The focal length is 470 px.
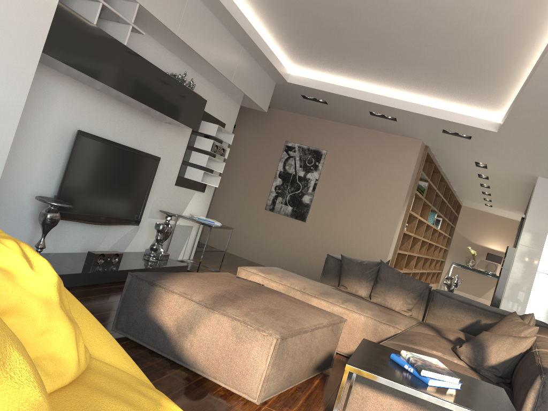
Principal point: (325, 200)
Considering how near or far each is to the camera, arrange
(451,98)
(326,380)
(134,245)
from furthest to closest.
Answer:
1. (451,98)
2. (134,245)
3. (326,380)

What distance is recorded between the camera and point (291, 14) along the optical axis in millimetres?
4273

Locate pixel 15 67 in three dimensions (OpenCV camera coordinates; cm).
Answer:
(-172, -74, 261)

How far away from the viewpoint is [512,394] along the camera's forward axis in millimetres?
2597

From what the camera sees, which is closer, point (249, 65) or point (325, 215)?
point (249, 65)

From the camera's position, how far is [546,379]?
6.43ft

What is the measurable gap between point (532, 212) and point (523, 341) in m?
4.61

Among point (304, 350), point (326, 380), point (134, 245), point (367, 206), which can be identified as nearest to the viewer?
point (304, 350)

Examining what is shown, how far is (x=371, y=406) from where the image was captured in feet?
7.27

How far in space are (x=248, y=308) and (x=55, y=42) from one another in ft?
6.41

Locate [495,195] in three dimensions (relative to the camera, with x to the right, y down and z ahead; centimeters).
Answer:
(355, -12, 982)

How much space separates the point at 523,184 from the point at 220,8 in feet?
18.9

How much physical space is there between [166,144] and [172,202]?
0.72 meters

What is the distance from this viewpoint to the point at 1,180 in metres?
3.16

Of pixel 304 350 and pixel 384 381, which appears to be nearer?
pixel 384 381

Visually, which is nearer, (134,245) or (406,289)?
(406,289)

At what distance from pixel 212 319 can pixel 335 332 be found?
945 mm

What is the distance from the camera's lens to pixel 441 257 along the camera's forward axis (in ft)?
40.1

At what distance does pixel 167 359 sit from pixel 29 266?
1629 millimetres

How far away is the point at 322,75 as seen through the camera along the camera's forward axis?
19.1 feet

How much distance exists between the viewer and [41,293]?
1.11m

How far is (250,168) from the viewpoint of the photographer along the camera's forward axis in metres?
7.83

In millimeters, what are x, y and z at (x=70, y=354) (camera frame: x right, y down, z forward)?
(-620, 373, 1141)
